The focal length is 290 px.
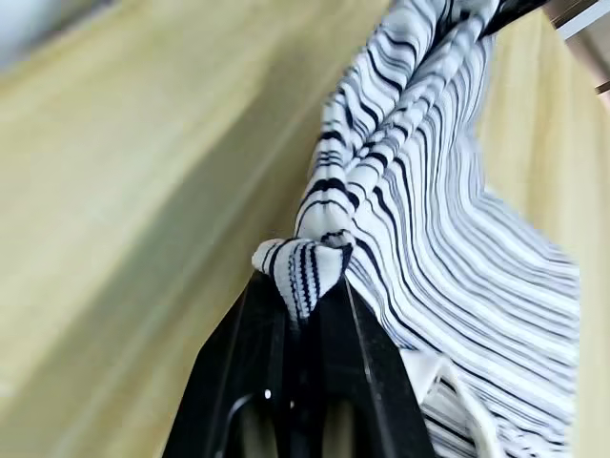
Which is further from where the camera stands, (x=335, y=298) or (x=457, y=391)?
(x=457, y=391)

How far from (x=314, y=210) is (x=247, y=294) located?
28 mm

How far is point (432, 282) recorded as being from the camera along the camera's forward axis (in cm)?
18.6

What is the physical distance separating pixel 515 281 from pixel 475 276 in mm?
45

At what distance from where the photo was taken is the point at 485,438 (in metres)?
0.157

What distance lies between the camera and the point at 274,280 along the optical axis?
0.066m

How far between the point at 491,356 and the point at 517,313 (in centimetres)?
4.8

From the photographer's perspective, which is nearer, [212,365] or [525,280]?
[212,365]

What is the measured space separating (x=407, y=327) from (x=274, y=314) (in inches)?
5.06

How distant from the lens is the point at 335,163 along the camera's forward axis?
0.091 m

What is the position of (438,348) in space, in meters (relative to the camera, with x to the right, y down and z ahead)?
(0.083, 0.063, 0.177)

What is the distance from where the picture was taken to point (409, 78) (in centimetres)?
13.1

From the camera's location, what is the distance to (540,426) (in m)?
0.188

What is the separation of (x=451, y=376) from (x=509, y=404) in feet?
0.174

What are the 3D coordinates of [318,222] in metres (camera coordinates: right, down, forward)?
(0.004, -0.006, 0.075)

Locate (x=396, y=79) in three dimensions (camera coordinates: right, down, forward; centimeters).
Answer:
(4.1, -7.2, 12.7)

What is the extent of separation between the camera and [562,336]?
227 millimetres

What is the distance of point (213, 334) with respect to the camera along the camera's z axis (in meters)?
0.062

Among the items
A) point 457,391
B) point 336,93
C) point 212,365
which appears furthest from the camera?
point 457,391

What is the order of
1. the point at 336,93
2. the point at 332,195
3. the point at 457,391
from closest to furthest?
the point at 332,195 → the point at 336,93 → the point at 457,391

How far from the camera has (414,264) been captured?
0.175 meters

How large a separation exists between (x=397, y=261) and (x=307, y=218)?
10.4 centimetres
